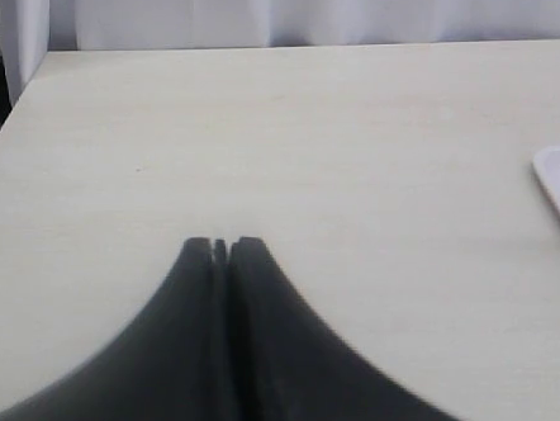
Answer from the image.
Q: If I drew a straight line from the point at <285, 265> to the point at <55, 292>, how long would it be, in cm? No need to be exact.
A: 16 cm
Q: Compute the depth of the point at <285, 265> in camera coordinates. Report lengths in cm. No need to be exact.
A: 45 cm
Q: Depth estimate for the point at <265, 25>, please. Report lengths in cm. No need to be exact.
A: 72 cm
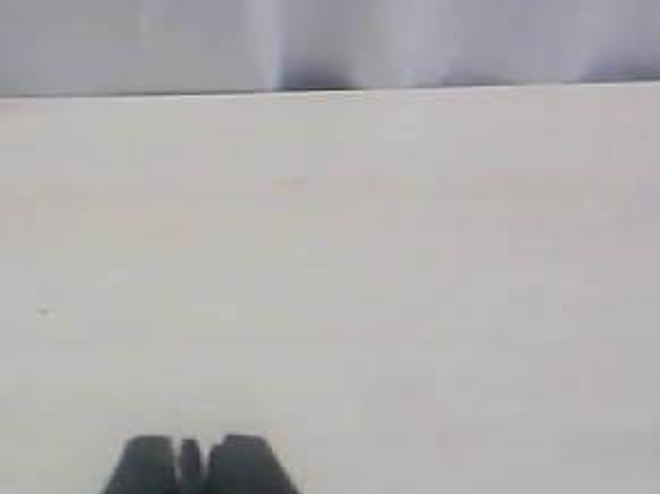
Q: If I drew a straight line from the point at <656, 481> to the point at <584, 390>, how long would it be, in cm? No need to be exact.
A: 6 cm
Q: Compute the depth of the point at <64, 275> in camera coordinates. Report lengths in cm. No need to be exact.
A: 56 cm
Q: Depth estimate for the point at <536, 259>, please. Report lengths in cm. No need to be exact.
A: 58 cm
